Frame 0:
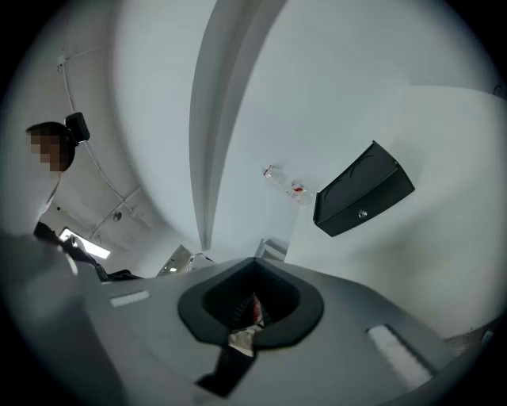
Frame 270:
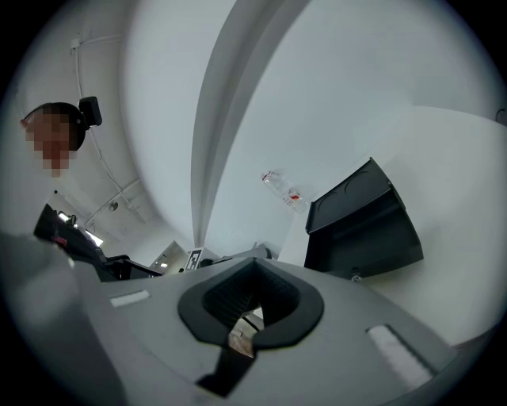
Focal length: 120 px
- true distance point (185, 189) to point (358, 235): 1.11 m
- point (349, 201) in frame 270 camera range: 0.24 m
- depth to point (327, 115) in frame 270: 0.36 m
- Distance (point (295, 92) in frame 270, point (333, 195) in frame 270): 0.42 m
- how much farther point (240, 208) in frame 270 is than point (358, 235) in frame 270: 0.76 m
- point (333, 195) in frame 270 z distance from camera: 0.32 m
